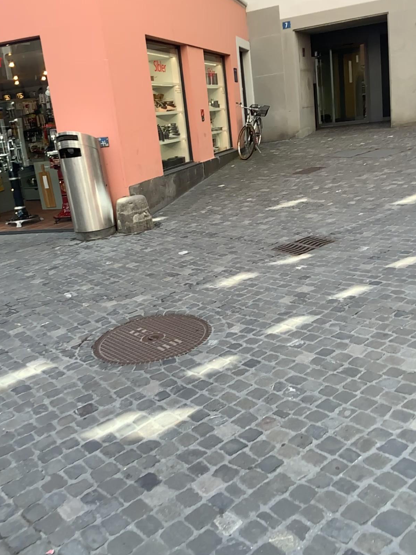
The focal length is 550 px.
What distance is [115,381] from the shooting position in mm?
3033

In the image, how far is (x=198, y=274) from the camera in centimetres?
474

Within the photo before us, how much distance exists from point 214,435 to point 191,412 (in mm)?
242

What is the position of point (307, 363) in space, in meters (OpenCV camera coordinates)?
(0.52, 0.45, 2.89)

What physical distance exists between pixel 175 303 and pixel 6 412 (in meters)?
1.55

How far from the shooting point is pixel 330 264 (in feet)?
14.6

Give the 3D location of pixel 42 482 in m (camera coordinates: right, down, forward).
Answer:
(-0.66, 0.82, 2.27)

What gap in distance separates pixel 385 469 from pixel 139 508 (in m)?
0.90

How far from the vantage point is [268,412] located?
98.7 inches

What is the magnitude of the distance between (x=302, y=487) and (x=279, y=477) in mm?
106

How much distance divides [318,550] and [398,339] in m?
1.50

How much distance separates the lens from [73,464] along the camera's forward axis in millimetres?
2355

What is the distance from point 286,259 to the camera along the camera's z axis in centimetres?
476

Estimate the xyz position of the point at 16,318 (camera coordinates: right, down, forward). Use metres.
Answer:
(-1.46, 0.32, 4.28)

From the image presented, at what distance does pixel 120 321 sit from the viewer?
3.90 m

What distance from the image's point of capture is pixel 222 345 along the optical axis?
328 centimetres

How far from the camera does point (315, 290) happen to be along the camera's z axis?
12.9ft
